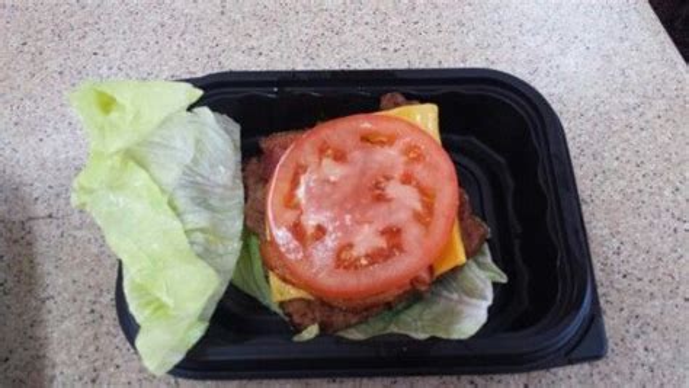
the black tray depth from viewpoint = 20.4 in.
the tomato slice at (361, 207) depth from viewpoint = 18.1 in.
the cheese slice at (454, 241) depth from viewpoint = 18.2 in.
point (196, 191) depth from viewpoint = 18.6 in.
